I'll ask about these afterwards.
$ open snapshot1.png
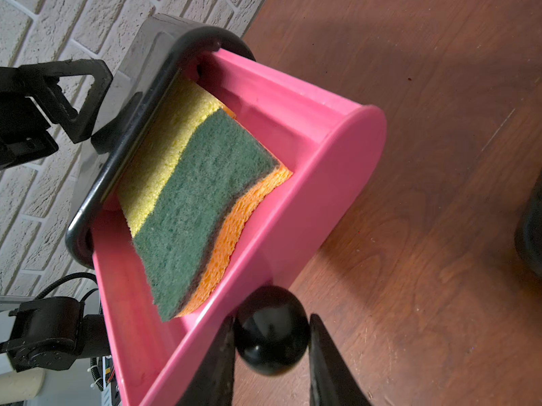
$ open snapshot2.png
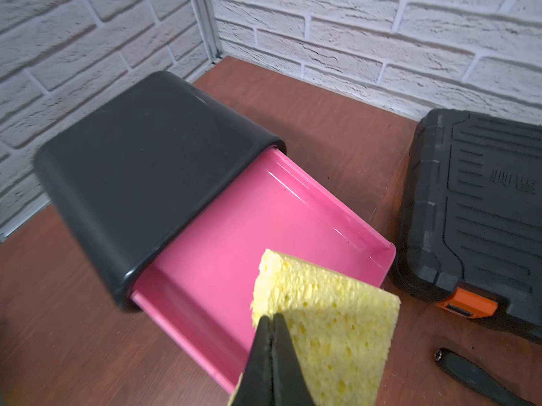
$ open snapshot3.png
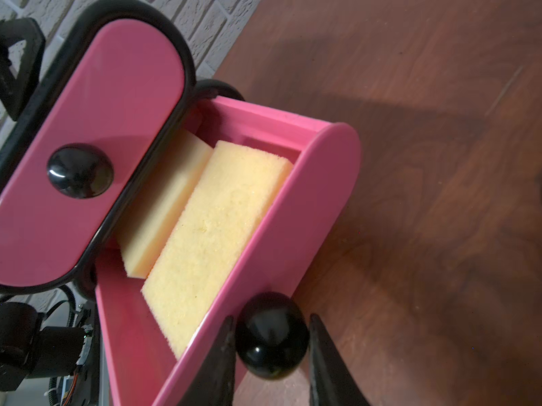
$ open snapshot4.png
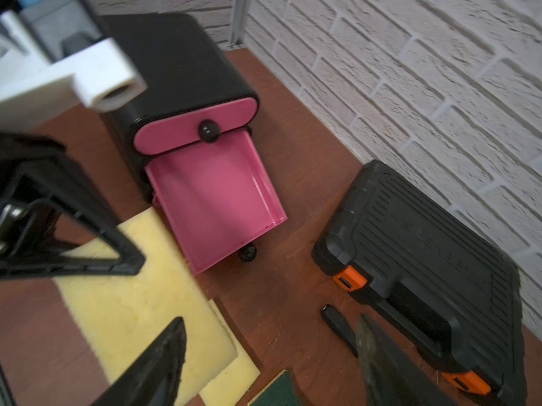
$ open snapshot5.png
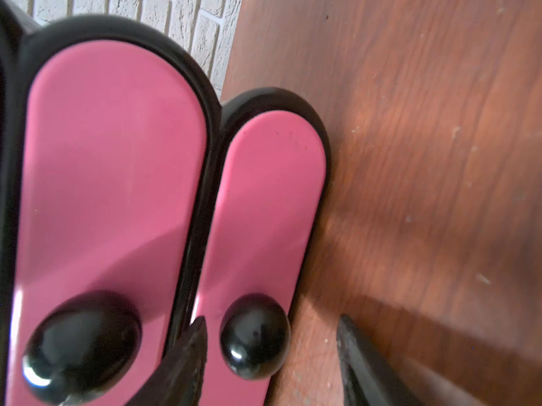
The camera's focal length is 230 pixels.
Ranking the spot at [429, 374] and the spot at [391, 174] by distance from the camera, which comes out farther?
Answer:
The spot at [391, 174]
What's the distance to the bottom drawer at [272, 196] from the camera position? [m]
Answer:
Roughly 0.097 m
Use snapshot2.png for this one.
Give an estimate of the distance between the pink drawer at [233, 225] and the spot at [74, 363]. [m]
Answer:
Roughly 0.292 m
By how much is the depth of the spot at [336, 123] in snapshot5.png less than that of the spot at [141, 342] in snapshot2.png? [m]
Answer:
0.187 m
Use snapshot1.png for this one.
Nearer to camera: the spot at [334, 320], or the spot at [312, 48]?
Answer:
The spot at [334, 320]
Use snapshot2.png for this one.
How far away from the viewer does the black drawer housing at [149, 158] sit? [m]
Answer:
Roughly 0.215 m
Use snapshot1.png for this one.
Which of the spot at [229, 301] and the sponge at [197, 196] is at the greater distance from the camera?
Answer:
The sponge at [197, 196]
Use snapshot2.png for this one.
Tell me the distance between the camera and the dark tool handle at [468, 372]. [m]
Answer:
Roughly 0.246 m
